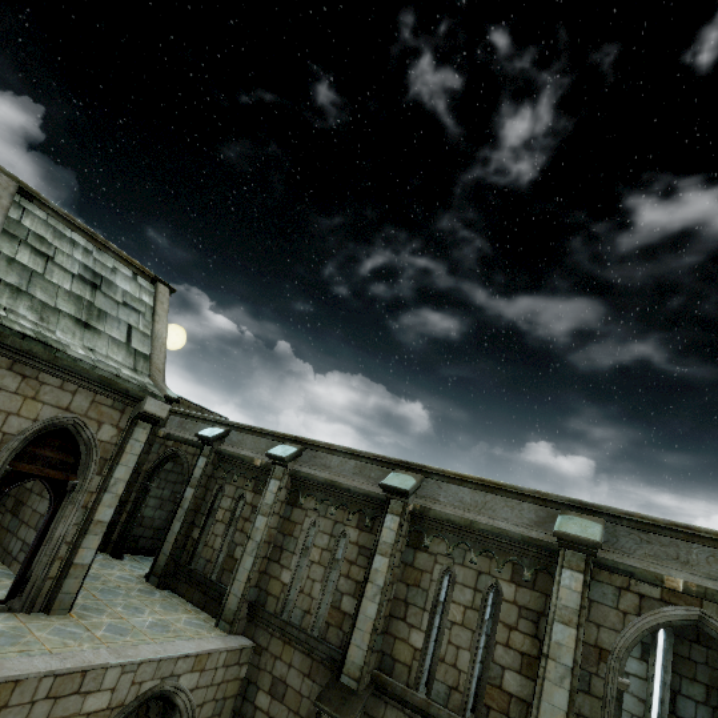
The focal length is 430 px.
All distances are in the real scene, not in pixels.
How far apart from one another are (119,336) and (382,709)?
10.0 meters

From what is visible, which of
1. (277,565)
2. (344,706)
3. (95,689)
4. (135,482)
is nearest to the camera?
(95,689)

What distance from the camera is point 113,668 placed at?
7214 millimetres

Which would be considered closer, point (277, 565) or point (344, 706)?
point (344, 706)

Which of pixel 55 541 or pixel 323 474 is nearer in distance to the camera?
pixel 55 541

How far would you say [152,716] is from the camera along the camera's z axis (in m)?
8.23

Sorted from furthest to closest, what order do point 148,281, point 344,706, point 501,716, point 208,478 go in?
point 208,478 → point 148,281 → point 344,706 → point 501,716

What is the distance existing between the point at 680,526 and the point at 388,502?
5.48 meters

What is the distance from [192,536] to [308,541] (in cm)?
422

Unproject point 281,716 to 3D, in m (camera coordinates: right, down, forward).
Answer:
(-1.76, 8.08, 9.17)

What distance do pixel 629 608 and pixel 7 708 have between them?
32.7 ft

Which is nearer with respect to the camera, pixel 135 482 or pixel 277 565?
pixel 277 565

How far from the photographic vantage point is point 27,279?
8.61 meters

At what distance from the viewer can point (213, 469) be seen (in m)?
13.4

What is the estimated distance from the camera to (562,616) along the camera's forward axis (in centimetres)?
748

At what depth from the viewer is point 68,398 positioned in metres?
8.46

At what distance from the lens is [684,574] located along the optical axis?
7194 millimetres

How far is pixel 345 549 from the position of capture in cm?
1027

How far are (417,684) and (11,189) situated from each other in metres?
13.4

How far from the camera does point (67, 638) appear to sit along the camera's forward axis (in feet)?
24.7

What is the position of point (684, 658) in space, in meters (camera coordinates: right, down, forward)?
(6.90, 6.42, 8.97)

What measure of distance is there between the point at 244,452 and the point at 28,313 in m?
6.73

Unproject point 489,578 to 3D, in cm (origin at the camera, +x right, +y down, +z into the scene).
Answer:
(266, 454, 860)
